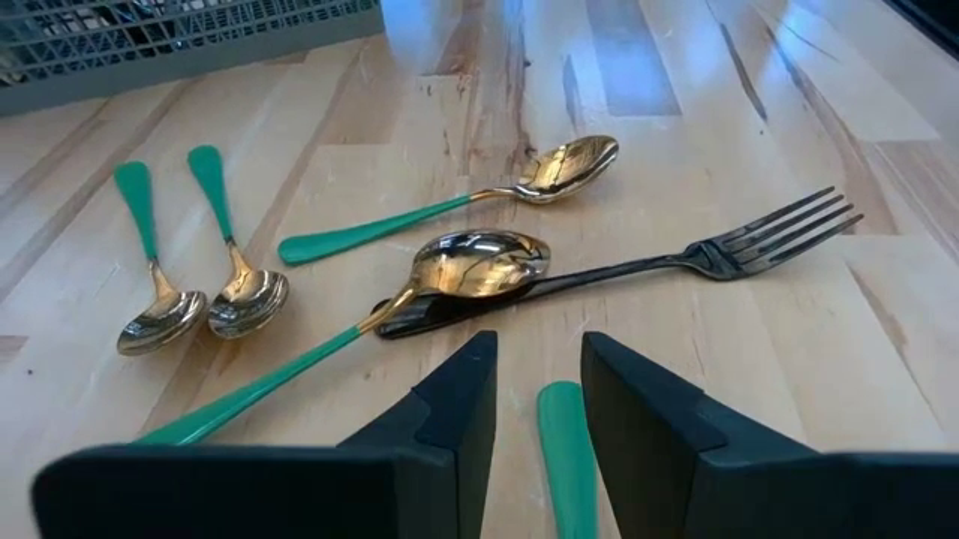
The green handle located at (565, 458) sits 16cm from the camera.
The in-plane displacement between the gripper axis and the green handle located at (565, 458) amounts to 2cm right and 6cm down.
